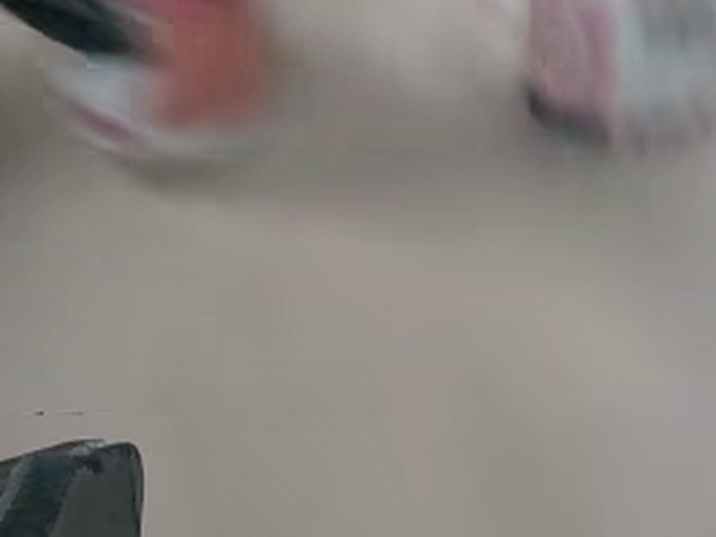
Question: Give me the range from the camera to the spot at pixel column 112, row 166. Measure in millimetres.
Answer: 338

Question: Camera distance of the spot at pixel column 701, row 109, in millimetres?
Answer: 321

Question: What is the depth value of the spot at pixel column 147, row 207, in millimetres?
Answer: 319

Question: the depth at the spot at pixel column 489, row 139, in millimetres?
Answer: 323

Question: Give me the depth of the spot at pixel column 438, row 69. Measure in millimetres.
Answer: 357

